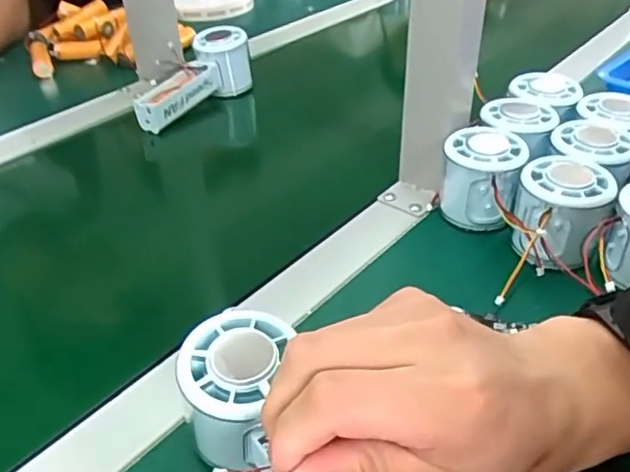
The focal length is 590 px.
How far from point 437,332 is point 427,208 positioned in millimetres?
252

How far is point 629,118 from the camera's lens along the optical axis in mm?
443

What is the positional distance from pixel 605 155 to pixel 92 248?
0.76 meters

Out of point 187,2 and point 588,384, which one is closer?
point 588,384

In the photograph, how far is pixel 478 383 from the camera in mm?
189

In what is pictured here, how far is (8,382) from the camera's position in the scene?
90.8cm

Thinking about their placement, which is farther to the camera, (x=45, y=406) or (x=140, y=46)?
(x=45, y=406)

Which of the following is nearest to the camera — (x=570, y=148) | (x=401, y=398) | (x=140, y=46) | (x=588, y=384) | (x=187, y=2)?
(x=401, y=398)

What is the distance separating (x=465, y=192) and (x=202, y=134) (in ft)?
1.06

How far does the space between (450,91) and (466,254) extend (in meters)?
0.12

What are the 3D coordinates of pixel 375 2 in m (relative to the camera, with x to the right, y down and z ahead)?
(0.090, -0.348, 0.875)

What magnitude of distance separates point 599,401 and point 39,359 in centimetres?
88.3

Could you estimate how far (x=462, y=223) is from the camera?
0.43 meters

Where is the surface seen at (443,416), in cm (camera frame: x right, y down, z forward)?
(4.0, 5.7, 18.6)

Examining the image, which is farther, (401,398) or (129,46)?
(129,46)

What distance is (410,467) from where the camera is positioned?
8.04 inches

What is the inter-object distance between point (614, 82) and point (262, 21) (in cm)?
52.8

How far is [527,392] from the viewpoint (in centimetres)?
21.0

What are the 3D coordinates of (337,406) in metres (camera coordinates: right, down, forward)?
(0.007, 0.055, 0.188)

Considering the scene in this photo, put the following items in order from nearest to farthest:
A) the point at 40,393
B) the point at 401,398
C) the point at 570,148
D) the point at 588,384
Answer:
1. the point at 401,398
2. the point at 588,384
3. the point at 570,148
4. the point at 40,393

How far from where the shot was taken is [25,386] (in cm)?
92.3

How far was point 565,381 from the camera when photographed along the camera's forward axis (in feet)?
0.76

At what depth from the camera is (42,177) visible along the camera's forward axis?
2.678 ft
